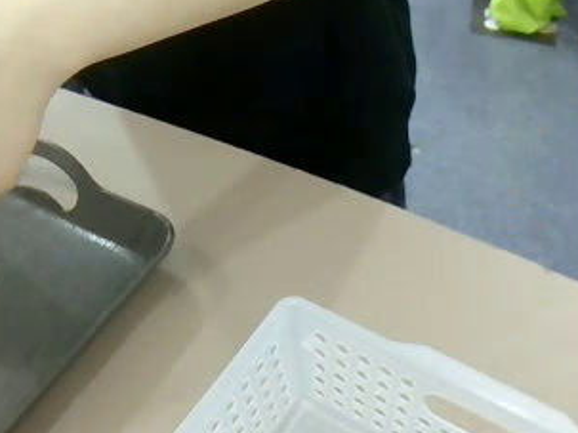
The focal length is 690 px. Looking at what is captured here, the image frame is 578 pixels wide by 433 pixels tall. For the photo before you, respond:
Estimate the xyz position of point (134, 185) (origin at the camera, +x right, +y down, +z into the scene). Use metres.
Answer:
(-0.114, -0.024, 0.506)

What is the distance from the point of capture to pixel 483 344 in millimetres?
391

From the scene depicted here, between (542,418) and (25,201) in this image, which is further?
(25,201)

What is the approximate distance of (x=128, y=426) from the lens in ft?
1.209

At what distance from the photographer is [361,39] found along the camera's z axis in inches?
21.67

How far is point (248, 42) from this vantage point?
1.754 feet

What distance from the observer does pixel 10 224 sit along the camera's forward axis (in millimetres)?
480

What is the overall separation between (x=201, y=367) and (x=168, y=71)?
0.283 meters

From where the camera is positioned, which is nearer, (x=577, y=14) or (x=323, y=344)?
(x=323, y=344)

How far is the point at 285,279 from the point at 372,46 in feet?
0.768

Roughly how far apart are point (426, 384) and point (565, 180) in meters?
1.657

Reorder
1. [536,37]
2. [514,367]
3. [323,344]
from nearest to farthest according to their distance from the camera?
[323,344] → [514,367] → [536,37]

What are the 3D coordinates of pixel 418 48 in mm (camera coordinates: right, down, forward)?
(432, -570, 2254)

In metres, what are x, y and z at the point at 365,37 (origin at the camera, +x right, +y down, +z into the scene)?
(0.062, -0.147, 0.552)

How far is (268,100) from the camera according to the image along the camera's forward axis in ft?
1.877

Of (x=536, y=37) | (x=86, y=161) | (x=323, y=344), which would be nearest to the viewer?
(x=323, y=344)

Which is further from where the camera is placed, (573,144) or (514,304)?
(573,144)

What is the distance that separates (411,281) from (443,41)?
2.018m

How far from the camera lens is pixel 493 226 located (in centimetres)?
169.0

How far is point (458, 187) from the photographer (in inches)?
70.50

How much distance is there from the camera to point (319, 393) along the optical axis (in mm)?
361

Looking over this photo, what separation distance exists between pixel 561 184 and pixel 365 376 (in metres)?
1.629

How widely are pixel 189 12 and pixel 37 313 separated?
0.716 ft
